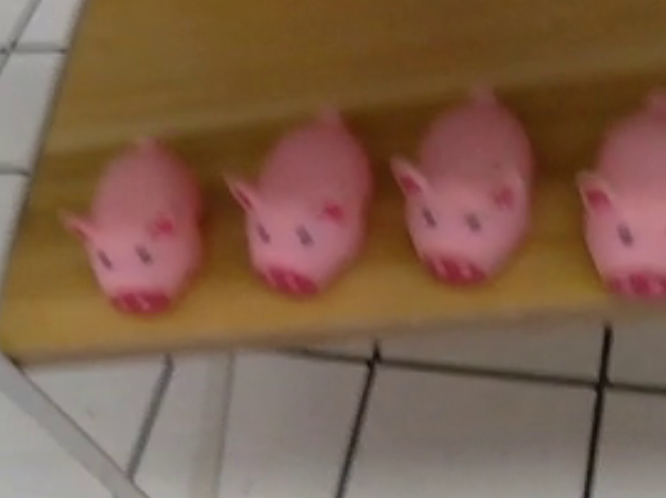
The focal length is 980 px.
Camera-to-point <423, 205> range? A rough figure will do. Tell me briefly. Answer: Looking through the camera, point <423, 205> is about 25 cm away.
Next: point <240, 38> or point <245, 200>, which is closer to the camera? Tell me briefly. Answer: Weighing point <240, 38> against point <245, 200> for camera distance, the nearer is point <245, 200>.
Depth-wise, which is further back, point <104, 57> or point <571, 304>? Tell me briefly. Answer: In this photo, of point <104, 57> and point <571, 304>, the more distant one is point <104, 57>.
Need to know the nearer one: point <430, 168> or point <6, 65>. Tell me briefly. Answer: Out of point <430, 168> and point <6, 65>, closest to the camera is point <430, 168>.
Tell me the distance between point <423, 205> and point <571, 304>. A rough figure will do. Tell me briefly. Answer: Point <571, 304> lies at a distance from point <423, 205> of about 4 cm.
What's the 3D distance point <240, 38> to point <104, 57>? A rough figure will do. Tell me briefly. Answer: From point <240, 38> to point <104, 57> it is 5 cm.
